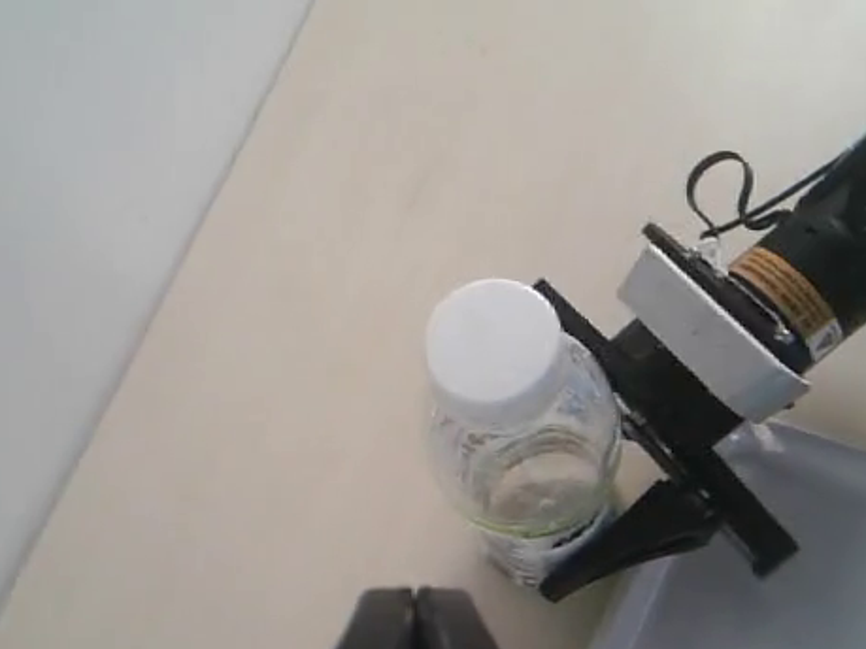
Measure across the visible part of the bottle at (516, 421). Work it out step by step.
Real size ≈ 6.5 cm
Edge pixels: (440, 478), (596, 363)
Apparent size = sqrt((596 - 440)^2 + (478 - 363)^2) = 194 px
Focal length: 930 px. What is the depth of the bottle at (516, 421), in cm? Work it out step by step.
Depth = focal length * real size / apparent size = 930 * 6.5 / 194 = 31.2 cm
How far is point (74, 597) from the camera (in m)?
0.511
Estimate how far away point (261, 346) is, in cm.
55.4
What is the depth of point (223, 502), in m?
0.515
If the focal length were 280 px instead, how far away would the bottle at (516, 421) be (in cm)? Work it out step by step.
Depth = focal length * real size / apparent size = 280 * 6.5 / 194 = 9.4 cm
